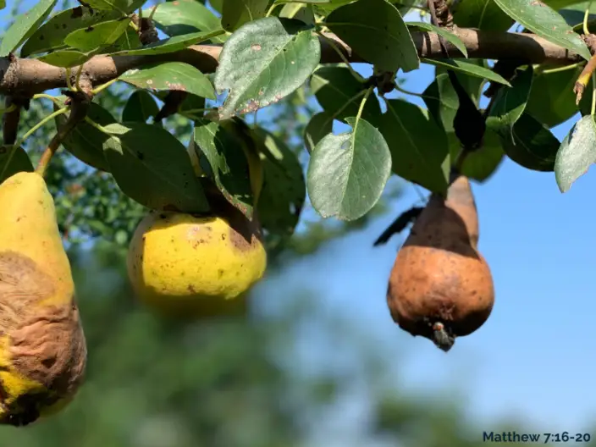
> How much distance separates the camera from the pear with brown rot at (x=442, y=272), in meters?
0.627 m.
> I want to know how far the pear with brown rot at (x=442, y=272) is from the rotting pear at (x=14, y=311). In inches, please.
9.0 in.
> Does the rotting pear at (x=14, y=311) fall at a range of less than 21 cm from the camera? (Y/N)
N.
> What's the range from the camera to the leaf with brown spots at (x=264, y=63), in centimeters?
52.4 cm.
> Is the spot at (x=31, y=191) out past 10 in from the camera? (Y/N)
Y.
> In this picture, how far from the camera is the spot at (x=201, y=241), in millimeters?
573 mm.
